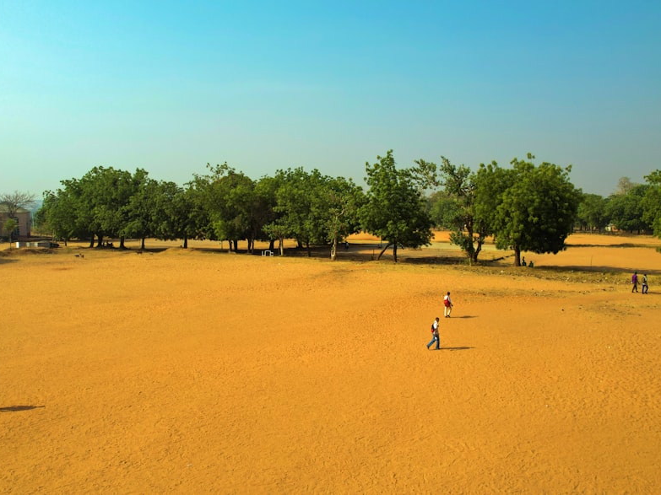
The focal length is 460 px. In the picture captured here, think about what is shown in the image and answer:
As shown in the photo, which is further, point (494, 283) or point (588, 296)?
point (494, 283)

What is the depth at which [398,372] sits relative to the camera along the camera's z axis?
16.6 meters

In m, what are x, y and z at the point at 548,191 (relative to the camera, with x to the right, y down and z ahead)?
(19.66, -5.02, 41.29)

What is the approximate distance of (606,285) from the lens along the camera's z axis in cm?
3456

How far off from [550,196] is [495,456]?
35322 mm

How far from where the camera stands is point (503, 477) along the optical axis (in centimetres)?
1036

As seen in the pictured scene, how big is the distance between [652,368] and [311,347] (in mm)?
12819

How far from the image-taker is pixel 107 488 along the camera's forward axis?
10.2 m

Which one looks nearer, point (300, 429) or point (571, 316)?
point (300, 429)

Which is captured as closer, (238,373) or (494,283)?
(238,373)

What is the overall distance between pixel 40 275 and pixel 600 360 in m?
42.5

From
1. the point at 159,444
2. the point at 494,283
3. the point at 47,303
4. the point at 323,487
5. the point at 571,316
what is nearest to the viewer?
the point at 323,487

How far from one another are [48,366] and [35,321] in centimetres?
850

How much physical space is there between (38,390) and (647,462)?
17729 millimetres

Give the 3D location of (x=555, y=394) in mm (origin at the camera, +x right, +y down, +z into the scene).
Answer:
(7111, 4630, 14424)

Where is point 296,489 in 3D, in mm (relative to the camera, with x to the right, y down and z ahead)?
(-725, 5262, 10122)

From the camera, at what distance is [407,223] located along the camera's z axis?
4833 cm

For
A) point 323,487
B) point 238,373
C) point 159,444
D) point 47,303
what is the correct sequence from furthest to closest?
point 47,303, point 238,373, point 159,444, point 323,487

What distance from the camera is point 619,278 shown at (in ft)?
125

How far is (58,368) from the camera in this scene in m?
17.5

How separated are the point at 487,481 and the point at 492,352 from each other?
8.80 meters

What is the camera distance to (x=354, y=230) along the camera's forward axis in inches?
2259

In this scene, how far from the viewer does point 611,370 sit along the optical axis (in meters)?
16.2
